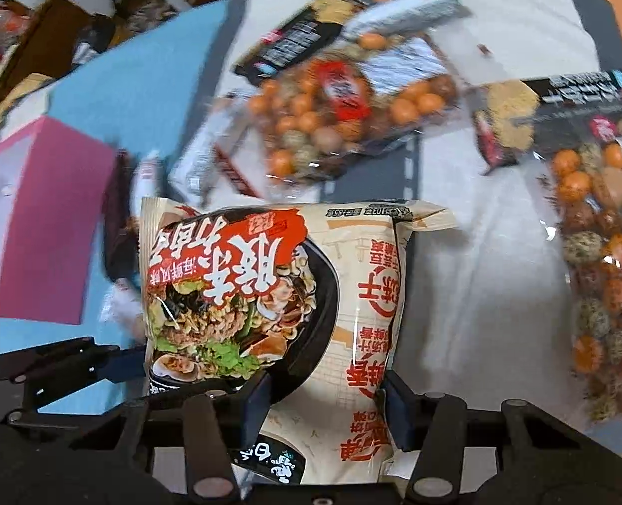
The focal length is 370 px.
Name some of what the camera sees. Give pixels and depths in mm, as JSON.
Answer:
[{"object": "dark wafer pack", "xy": [288, 46], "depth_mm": 262}, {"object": "noodle packet", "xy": [278, 310], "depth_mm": 146}, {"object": "cloth-covered table", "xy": [477, 270], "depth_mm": 173}, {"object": "pink box", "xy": [36, 230], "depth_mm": 288}]

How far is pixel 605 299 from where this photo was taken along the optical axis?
12.1 cm

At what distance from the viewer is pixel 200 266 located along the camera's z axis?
0.163 meters

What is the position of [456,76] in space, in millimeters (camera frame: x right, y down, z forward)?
(84, -107, 191)

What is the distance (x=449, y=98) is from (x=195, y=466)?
0.211 meters

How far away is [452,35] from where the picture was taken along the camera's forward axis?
21.5 centimetres

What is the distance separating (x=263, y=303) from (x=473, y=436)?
0.314 ft

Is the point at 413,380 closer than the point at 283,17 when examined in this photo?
Yes

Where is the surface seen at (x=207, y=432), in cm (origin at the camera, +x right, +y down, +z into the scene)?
(-2.3, 3.8, 7.2)

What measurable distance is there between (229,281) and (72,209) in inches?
10.98

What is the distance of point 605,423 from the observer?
0.119 m

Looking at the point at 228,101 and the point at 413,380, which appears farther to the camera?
the point at 228,101

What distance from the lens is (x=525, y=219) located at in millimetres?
167

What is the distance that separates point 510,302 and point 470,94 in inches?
4.78

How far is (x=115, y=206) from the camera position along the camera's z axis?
299 millimetres

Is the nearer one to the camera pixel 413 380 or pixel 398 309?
pixel 398 309

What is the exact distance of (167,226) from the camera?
18.6cm

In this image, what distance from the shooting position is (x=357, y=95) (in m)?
0.205
